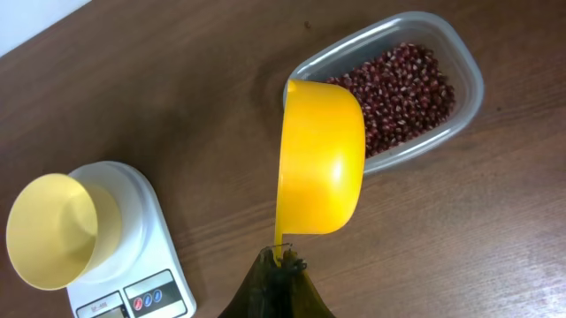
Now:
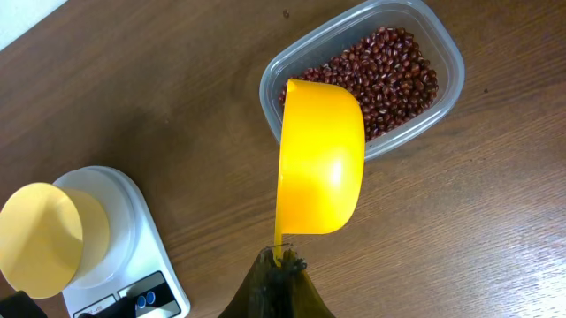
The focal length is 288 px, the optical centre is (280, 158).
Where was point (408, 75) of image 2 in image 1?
[426, 89]
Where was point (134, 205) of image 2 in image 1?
[147, 202]
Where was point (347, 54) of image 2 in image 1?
[368, 66]
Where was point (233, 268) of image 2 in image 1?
[242, 270]
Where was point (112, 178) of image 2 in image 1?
[126, 174]
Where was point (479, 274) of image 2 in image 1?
[488, 286]
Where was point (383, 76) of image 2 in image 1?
[402, 89]
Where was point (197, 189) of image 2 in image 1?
[210, 190]
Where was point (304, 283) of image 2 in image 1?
on the gripper
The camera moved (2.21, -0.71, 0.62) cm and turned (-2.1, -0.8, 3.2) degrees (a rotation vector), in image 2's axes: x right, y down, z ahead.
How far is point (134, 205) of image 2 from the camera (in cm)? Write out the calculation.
Match in image 1: (147, 202)
Lens distortion: small
With the camera's turn undone = (147, 202) rotated by (2.1, 0.8, -3.2) degrees = (155, 198)
Shift in x = 155 − 134 = 21 px
Pixels from centre = 155 − 280 = -125 px
Depth = (focal length × move right − pixels from centre × move ahead) ÷ shift = (288 × 2.21 − (-125) × 0.62) ÷ 21 = (636.48 − (-77.5)) ÷ 21 = 713.98 ÷ 21 = 34.0 cm
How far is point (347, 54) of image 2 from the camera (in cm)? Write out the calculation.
Match in image 1: (368, 66)
Lens distortion: small
With the camera's turn undone = (368, 66) rotated by (2.1, 0.8, -3.2) degrees = (368, 49)
Shift in x = 368 − 347 = 21 px
Pixels from centre = 368 − 280 = 88 px
Depth = (focal length × move right − pixels from centre × move ahead) ÷ shift = (288 × 2.21 − 88 × 0.62) ÷ 21 = (636.48 − 54.56) ÷ 21 = 581.92 ÷ 21 = 27.7 cm
